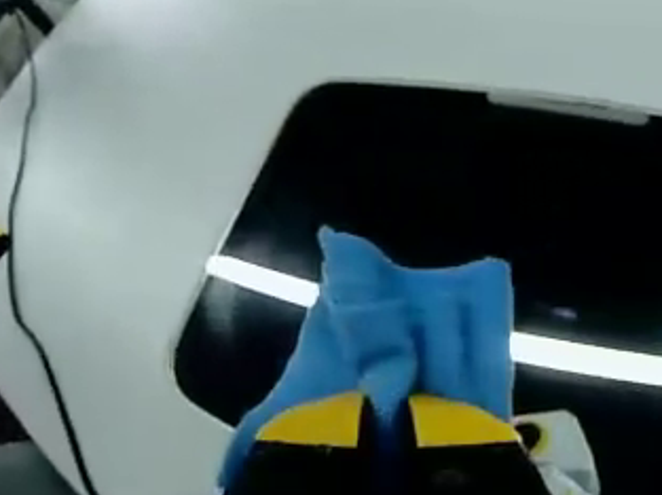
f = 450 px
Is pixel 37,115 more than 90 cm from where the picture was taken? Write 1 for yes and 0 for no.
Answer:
0
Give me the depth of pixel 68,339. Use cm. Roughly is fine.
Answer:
22 cm.
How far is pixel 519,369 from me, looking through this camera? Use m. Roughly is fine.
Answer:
0.12 m.
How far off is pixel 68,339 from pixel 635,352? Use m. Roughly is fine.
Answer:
0.26 m.
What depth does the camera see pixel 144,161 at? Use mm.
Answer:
251 mm.
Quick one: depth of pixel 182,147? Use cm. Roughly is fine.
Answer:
24 cm.
